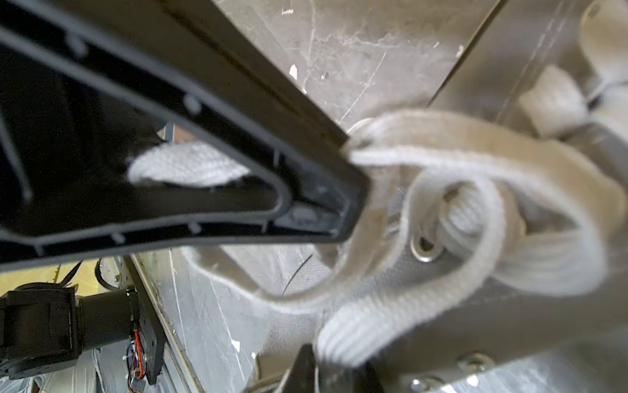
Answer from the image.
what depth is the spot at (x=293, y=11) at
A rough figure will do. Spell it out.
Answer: one hundred ninety-eight millimetres
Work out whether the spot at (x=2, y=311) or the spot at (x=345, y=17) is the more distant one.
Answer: the spot at (x=2, y=311)
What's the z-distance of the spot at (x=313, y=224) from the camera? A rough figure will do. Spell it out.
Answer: sixty-three millimetres
